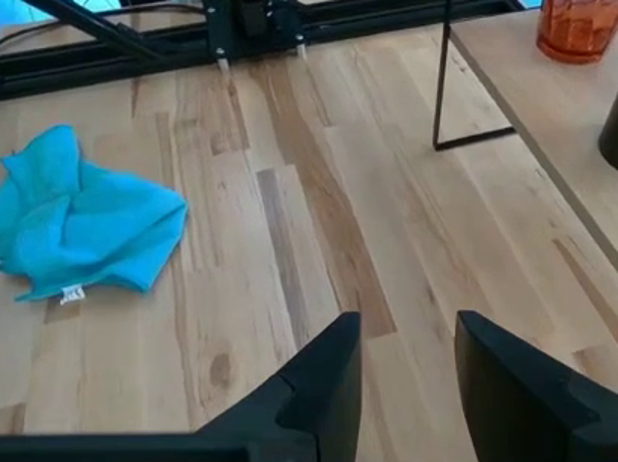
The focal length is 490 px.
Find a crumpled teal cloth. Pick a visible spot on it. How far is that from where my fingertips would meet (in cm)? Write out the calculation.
Where the fingertips would meet: pixel (416, 333), depth ≈ 10.9 cm
Crumpled teal cloth: pixel (65, 217), depth ≈ 46.5 cm
Ahead = object depth - fingertip depth = 46.5 - 10.9 = 35.6 cm
Right of the fingertips ≈ -30.0 cm
Down from the fingertips ≈ -4.9 cm
Straight-line distance = √(ahead² + right² + down²) = √(35.6² + (-30.0)² + (-4.9)²) = 46.8 cm
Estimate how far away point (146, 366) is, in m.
0.413
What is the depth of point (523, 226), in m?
0.501
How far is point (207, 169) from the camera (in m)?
0.553
